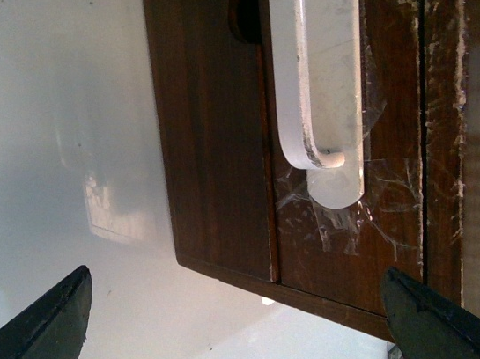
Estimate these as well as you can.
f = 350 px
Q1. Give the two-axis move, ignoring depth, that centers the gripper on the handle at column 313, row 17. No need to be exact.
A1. 4 centimeters right; 6 centimeters up

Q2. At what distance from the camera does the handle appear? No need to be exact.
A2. ~16 centimeters

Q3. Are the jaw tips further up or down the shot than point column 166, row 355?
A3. up

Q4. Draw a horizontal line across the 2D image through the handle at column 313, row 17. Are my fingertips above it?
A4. no

